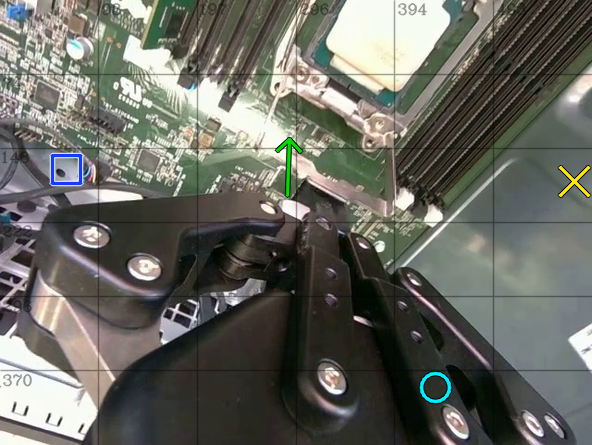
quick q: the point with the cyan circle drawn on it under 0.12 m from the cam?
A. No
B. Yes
B.

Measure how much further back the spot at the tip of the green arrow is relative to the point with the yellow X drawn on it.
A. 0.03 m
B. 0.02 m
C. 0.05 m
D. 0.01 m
C.

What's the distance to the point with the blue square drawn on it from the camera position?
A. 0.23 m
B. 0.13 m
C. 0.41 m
A.

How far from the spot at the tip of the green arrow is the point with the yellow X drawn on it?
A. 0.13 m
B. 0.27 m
A.

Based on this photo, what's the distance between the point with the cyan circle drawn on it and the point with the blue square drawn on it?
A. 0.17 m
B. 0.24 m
B.

